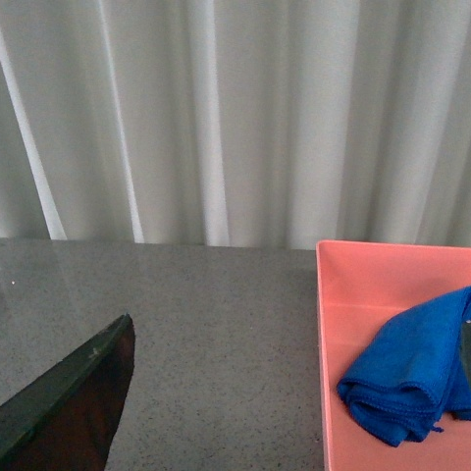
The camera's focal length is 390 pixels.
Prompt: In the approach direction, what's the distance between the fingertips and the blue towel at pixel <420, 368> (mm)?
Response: 187 millimetres

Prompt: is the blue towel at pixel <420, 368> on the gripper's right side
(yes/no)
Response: yes

